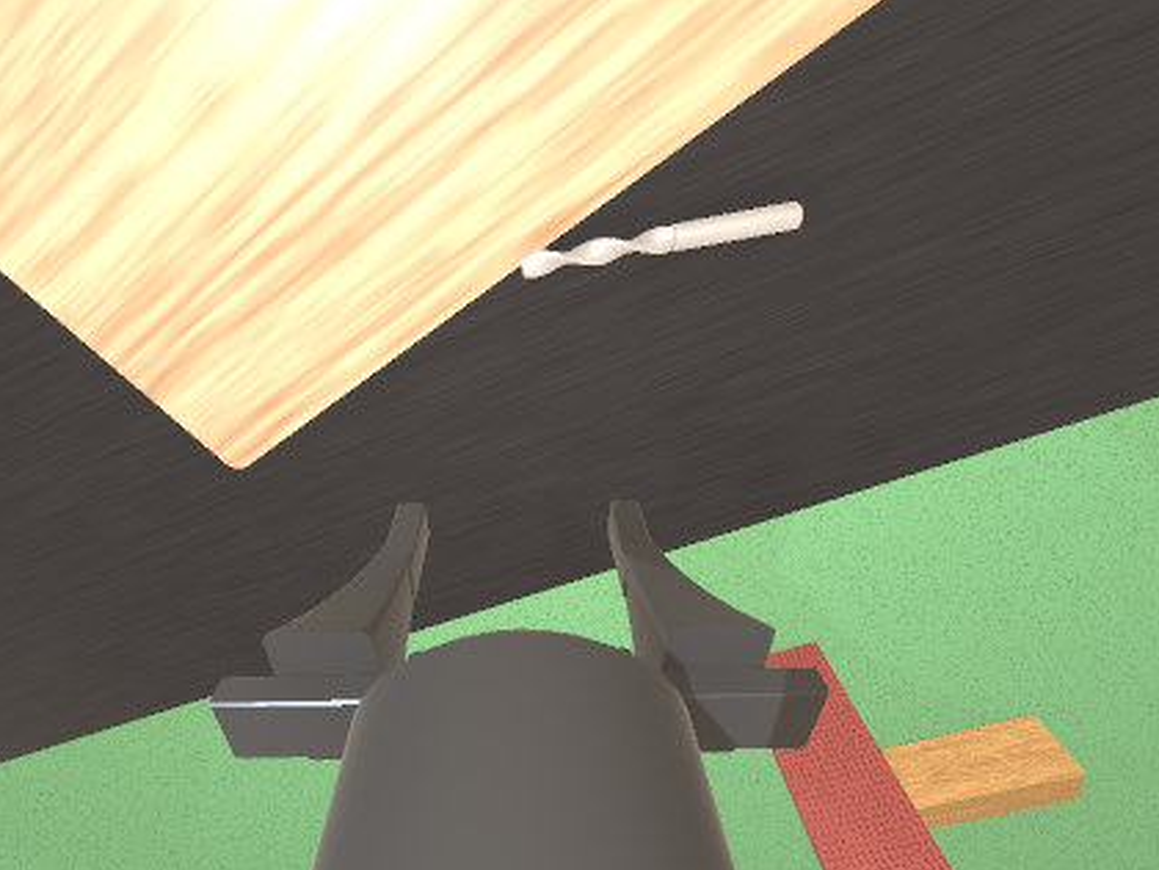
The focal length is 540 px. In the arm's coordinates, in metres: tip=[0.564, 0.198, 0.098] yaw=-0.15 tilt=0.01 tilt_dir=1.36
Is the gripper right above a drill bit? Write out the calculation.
Drill bit: at (671, 238)
Going straight down, the gripper lands at: (515, 349)
Offset right in the image ≈ 0.071 m
Offset up in the image ≈ 0.054 m
Image right, in the arm's axes = (cos(yaw), sin(yaw)) = (cos(-0.15), sin(-0.15)) = (0.989, -0.149)
Image up, in the arm's axes = (-sin(yaw), cos(yaw)) = (0.149, 0.989)
Move = offset right × image right + offset up × image up = 0.071 × (0.989, -0.149) + 0.054 × (0.149, 0.989) = (0.078, 0.043) m
Goal = tip + move = (0.564, 0.198) + (0.078, 0.043) = (0.642, 0.241) m
Distance to move = √(0.078² + 0.043²) = 0.089 m
Lined up (within 0.02 m)? 0.089 ≥ 0.02, so no
